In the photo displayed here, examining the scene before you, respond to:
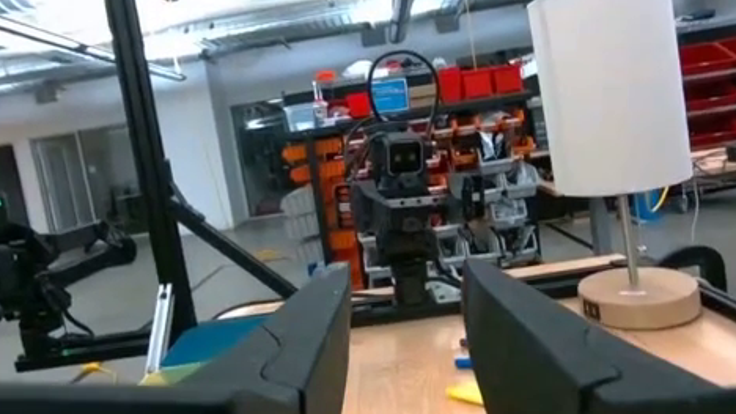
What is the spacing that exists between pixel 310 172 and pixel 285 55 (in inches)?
109.86

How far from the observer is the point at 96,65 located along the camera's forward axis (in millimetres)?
4990

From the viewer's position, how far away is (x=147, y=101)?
0.731m

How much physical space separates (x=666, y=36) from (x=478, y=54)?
4.535 meters

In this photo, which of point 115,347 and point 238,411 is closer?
point 238,411

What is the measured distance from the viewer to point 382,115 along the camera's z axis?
2.248 metres

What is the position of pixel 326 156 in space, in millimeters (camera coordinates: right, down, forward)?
(-222, -266, 2675)

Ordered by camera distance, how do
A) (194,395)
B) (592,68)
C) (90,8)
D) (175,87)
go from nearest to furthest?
(194,395), (592,68), (90,8), (175,87)

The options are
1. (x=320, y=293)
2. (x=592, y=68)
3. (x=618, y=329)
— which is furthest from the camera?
(x=618, y=329)

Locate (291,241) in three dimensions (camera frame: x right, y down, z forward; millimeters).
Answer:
(-451, 202, 2994)

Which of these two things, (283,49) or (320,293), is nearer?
(320,293)

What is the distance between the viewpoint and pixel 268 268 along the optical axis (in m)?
0.765

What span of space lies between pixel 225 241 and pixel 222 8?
14.714 feet

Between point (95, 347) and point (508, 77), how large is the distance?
1997mm

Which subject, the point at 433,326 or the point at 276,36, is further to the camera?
the point at 276,36

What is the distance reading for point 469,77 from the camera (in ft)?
7.479

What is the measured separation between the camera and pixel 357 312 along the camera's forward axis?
768 mm

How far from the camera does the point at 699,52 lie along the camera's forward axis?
3956 millimetres

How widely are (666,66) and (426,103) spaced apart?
1.742m

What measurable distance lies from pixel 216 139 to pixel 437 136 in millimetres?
3459

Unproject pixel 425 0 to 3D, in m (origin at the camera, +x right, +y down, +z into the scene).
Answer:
(0.537, -1.942, 4.751)

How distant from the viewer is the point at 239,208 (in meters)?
5.241

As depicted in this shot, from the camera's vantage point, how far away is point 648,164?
57.3 cm
